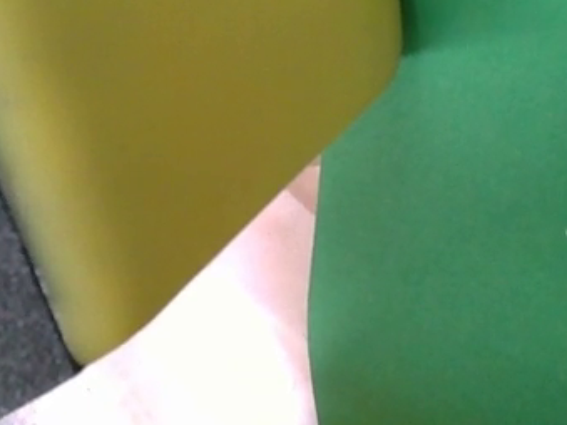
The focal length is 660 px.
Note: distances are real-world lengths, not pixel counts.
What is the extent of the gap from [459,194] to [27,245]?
1.66 inches

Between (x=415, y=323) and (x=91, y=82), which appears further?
(x=415, y=323)

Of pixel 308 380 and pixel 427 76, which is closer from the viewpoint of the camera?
pixel 427 76

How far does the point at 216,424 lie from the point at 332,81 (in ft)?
0.29

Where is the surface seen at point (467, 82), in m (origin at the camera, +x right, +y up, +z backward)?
(0.017, 0.012, -0.061)

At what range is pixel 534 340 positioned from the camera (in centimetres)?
6.2

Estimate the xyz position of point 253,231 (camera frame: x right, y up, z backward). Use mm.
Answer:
(-4, -3, -97)

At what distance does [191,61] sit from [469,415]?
49 mm

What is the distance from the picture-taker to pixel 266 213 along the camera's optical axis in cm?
9.3

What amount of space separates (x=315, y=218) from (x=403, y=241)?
14mm

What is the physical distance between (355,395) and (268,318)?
0.067 feet

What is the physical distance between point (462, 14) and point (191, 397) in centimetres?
9.6

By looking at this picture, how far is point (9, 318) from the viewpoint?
40 millimetres

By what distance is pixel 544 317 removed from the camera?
0.06 m

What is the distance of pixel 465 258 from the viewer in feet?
0.22

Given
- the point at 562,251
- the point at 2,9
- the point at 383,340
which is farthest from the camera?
the point at 383,340

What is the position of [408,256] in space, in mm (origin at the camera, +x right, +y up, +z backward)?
(14, -5, -73)

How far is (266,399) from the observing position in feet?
0.35

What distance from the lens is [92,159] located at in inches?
1.52

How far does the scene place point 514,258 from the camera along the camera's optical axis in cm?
6.2

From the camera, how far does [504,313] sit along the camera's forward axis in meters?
0.06

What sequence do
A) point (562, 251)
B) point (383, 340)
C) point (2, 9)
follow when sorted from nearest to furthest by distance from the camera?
point (2, 9), point (562, 251), point (383, 340)

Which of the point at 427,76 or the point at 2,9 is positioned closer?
the point at 2,9
